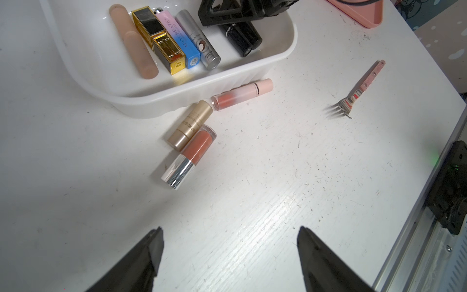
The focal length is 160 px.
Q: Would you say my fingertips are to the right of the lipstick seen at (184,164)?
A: yes
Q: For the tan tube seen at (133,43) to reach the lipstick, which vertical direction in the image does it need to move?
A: down
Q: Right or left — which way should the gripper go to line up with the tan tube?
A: left
